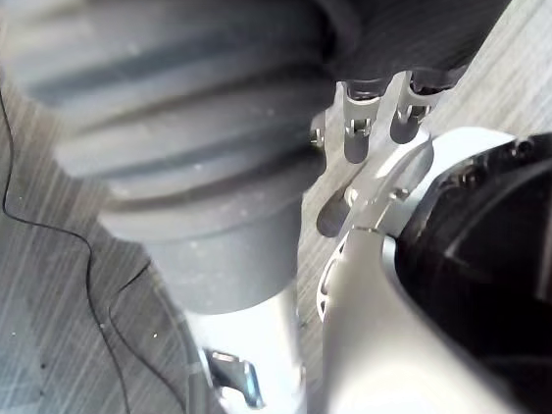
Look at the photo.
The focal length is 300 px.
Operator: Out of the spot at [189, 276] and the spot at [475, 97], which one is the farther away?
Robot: It would be the spot at [475, 97].
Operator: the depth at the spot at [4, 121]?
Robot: Looks like 688 millimetres.
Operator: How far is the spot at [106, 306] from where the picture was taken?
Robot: Close to 730 millimetres.
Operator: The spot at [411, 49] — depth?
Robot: The camera is 96 millimetres from the spot at [411, 49].
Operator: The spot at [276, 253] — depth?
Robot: Roughly 67 millimetres.
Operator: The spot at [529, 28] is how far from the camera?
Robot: It's 494 millimetres away.
